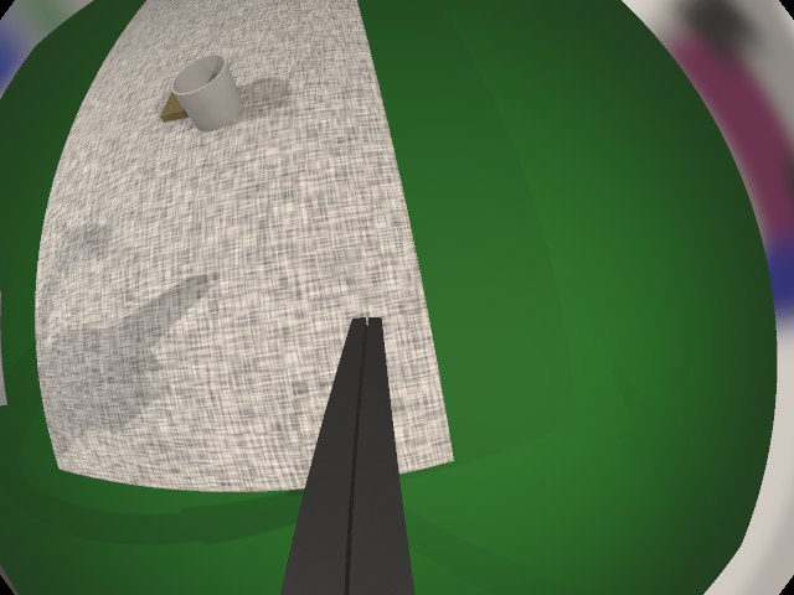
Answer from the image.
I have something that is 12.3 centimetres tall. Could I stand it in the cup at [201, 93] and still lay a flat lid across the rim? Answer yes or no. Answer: No
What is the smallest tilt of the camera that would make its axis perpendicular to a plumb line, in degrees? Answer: 79
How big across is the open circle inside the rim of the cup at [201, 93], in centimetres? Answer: 5.9
